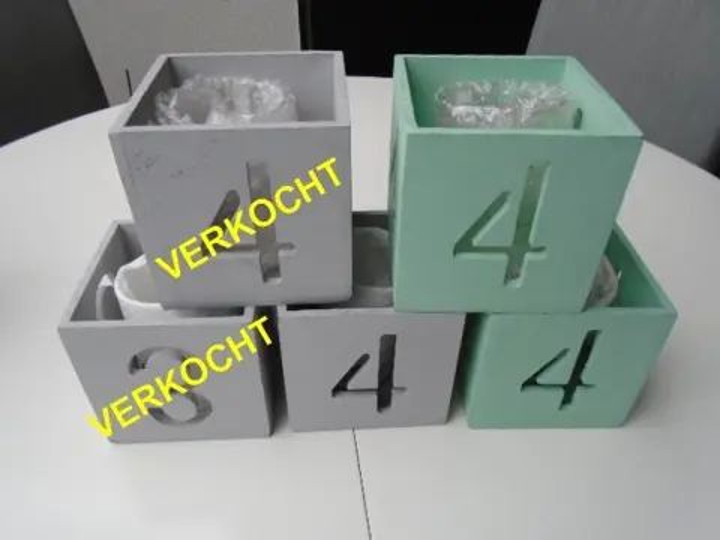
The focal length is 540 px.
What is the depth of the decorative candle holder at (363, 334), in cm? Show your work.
Edge pixels: (372, 211), (370, 427)
Actual size ≈ 17.0 cm
Size in the image = √((372 − 370)² + (427 − 211)²) = 216 px
Depth = focal length × actual size / size in the image = 540 × 17.0 / 216 = 42.5 cm
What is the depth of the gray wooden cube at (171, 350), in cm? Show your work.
Edge pixels: (130, 221), (130, 443)
Actual size ≈ 17.2 cm
Size in the image = 443 − 221 = 222 px
Depth = focal length × actual size / size in the image = 540 × 17.2 / 222 = 41.8 cm
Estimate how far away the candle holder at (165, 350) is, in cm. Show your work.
Edge pixels: (126, 221), (127, 443)
Actual size ≈ 17.2 cm
Size in the image = √((127 − 126)² + (443 − 221)²) = 222 px
Depth = focal length × actual size / size in the image = 540 × 17.2 / 222 = 41.8 cm
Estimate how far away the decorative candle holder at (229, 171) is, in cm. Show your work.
Edge pixels: (229, 53), (229, 307)
Actual size ≈ 16.6 cm
Size in the image = 307 − 53 = 254 px
Depth = focal length × actual size / size in the image = 540 × 16.6 / 254 = 35.3 cm
